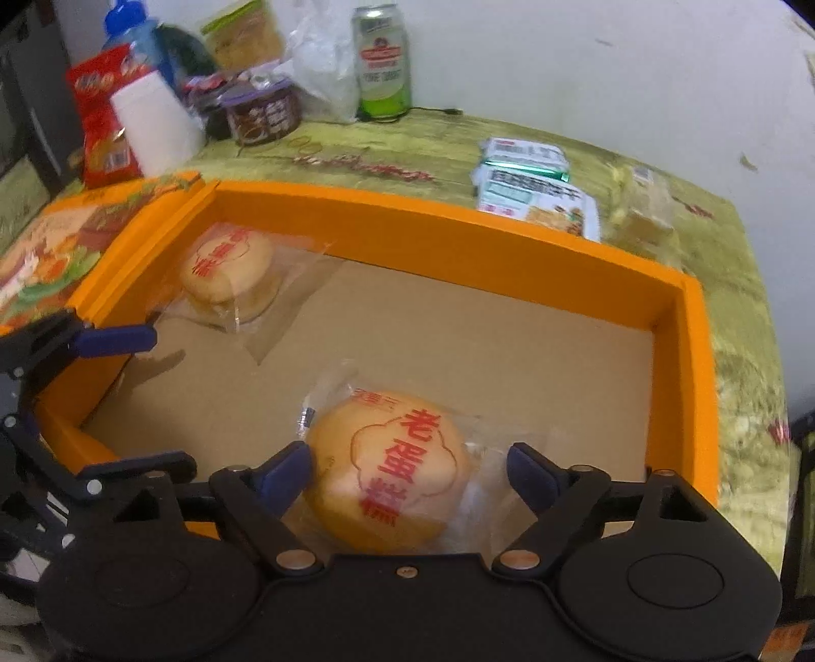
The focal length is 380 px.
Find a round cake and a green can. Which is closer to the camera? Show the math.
Round cake: at (391, 461), depth ≈ 12.5 cm
Green can: at (380, 37), depth ≈ 33.4 cm
Compare the depths: 12.5 < 33.4
Answer: round cake
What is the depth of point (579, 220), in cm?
25.3
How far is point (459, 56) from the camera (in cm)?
36.9
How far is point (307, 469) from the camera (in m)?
0.124
